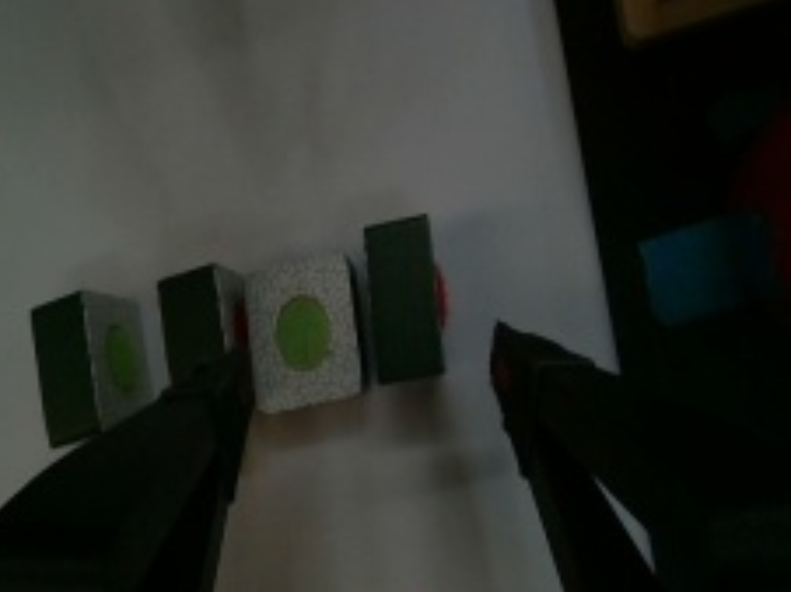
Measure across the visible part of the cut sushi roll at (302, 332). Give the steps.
True span ≈ 3.6 cm
Edge pixels: (248, 339), (356, 327)
Span in pixels = √((356 − 248)² + (339 − 327)²) = 109 px
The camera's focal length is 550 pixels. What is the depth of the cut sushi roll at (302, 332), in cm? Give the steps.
Depth = focal length × true span / span in pixels = 550 × 3.6 / 109 = 18.2 cm
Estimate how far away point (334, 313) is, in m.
0.185
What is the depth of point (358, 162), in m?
0.211
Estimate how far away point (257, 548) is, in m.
0.200
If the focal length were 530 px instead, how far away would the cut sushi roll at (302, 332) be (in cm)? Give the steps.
Depth = focal length × true span / span in pixels = 530 × 3.6 / 109 = 17.5 cm
